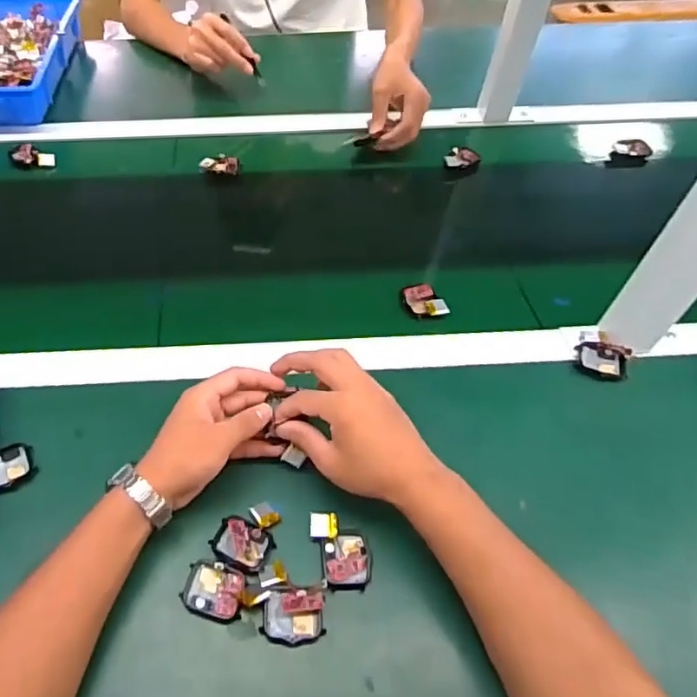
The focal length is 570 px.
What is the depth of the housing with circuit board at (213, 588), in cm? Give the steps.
Edges: (185, 582), (242, 602)
Actual size ~ 4.7 cm
Apparent size = sqrt((242 - 185)**2 + (602 - 582)**2) = 60 px
Distance from the camera = focal length * actual size / apparent size = 570 * 4.7 / 60 = 44.6 cm
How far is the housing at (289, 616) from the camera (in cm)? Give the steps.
Edges: (262, 616), (323, 616)
Actual size ~ 4.6 cm
Apparent size = 323 - 262 = 61 px
Distance from the camera = focal length * actual size / apparent size = 570 * 4.6 / 61 = 43.0 cm
